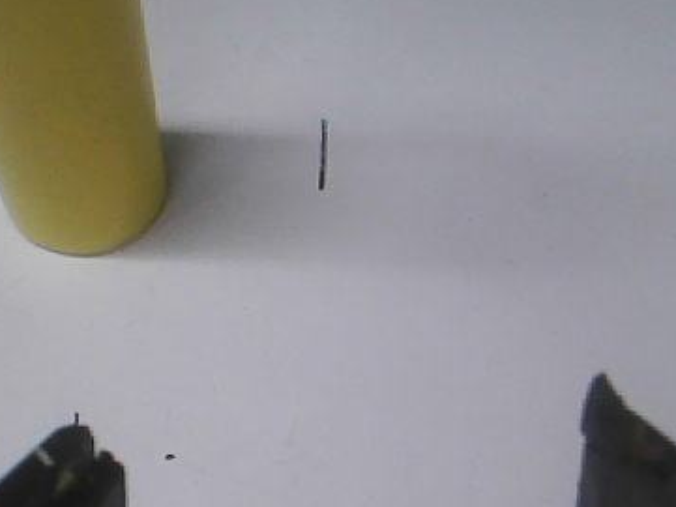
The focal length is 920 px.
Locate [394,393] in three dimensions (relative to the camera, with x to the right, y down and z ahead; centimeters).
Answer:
(2.1, 5.1, 33.8)

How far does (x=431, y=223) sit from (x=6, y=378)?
174 mm

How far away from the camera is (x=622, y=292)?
0.37 metres

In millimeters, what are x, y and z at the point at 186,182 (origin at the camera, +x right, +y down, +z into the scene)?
(-63, -29, 380)

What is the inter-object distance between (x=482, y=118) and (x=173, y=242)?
5.90 inches

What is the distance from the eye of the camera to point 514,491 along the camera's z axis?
0.32m

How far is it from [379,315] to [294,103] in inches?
4.34

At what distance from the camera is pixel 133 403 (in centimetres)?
32.8

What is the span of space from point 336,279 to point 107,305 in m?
0.09

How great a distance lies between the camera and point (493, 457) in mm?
328

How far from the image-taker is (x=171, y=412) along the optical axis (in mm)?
327

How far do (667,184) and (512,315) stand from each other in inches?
3.98

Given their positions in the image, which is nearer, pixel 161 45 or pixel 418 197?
pixel 418 197

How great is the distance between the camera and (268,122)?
1.315 ft

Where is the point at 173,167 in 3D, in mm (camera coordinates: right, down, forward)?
(-69, -36, 383)

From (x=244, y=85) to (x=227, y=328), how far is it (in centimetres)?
12.2

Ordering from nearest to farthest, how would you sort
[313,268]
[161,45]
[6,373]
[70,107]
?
[70,107], [6,373], [313,268], [161,45]

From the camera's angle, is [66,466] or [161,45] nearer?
[66,466]

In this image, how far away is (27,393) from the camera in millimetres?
326

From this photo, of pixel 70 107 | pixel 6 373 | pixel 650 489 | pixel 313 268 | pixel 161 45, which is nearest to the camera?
pixel 650 489

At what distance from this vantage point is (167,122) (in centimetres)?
39.6

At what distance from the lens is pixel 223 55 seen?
1.375 feet

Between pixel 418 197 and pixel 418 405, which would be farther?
pixel 418 197
